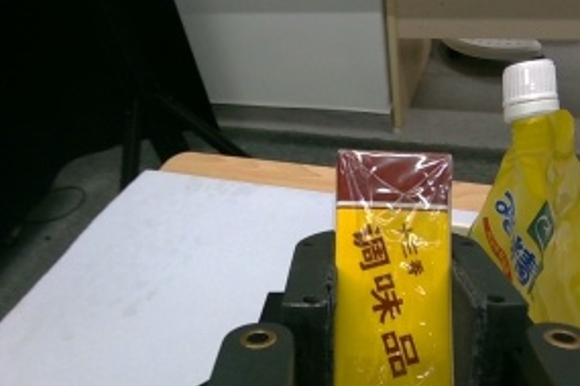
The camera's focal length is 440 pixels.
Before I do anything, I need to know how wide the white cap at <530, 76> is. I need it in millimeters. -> 19
